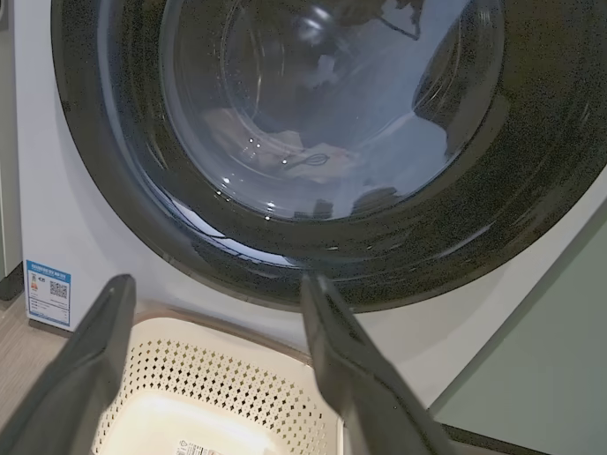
- Please tell me the depth of the basket at (222,382) as seen from the camera.
(A) 39 centimeters
(B) 136 centimeters
(C) 59 centimeters
(D) 90 centimeters
- (C)
- Camera-to-pixel (71,304) range?
(A) 6 centimeters
(B) 27 centimeters
(C) 12 centimeters
(D) 57 centimeters
- (D)
- If I'm looking through this camera, how far away is pixel (606,16)?
(A) 57 centimeters
(B) 34 centimeters
(C) 12 centimeters
(D) 20 centimeters
- (B)
